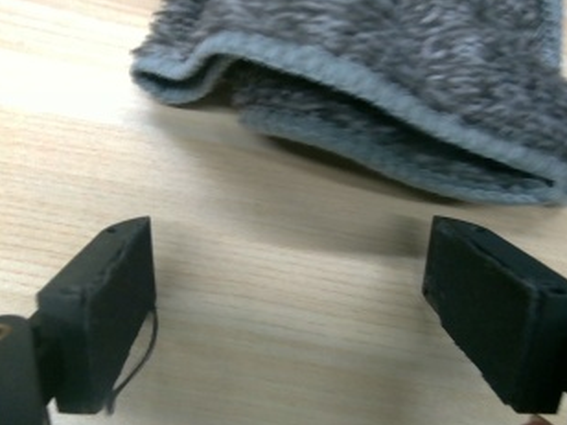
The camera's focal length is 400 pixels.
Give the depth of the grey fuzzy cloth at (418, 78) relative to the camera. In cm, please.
8.4 centimetres
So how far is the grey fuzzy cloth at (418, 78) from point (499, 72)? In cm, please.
1.9 centimetres
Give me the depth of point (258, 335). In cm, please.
10.3 centimetres
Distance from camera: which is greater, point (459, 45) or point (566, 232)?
Point (566, 232)
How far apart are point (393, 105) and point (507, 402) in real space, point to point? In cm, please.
5.6 centimetres
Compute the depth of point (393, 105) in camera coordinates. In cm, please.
8.0 centimetres
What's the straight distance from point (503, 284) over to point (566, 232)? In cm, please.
6.7 centimetres
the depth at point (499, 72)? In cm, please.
8.8 centimetres
